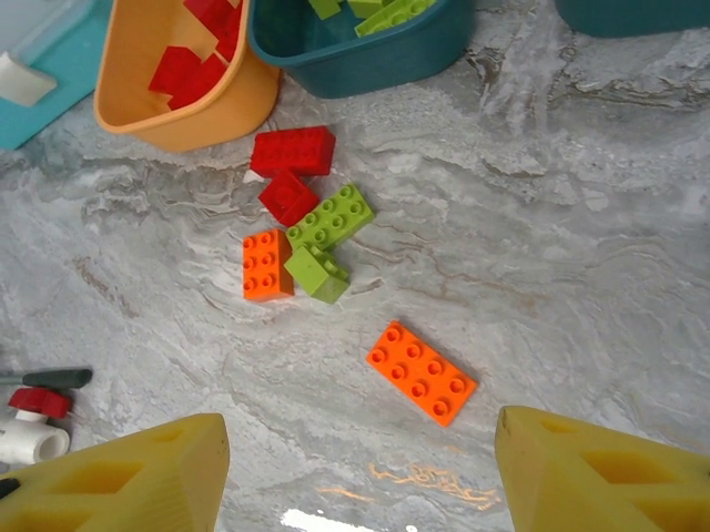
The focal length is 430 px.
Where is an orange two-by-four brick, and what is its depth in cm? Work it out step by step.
Pixel: (411, 365)
Endpoints: (377, 341), (462, 406)
Size in pixels = √((462 - 377)² + (406 - 341)²) = 107 px
Real size ≈ 6.3 cm
Depth = focal length × real size / size in pixels = 430 × 6.3 / 107 = 25.3 cm
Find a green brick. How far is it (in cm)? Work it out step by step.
Pixel: (344, 213)
Endpoints: (296, 249), (363, 199)
Size in pixels = √((363 - 296)² + (249 - 199)²) = 84 px
Real size ≈ 5.9 cm
Depth = focal length × real size / size in pixels = 430 × 5.9 / 84 = 30.2 cm
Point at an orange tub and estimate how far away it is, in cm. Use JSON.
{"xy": [144, 27], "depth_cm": 42.1}
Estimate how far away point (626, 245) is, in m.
0.236
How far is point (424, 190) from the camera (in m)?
0.295
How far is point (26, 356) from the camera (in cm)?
43.6
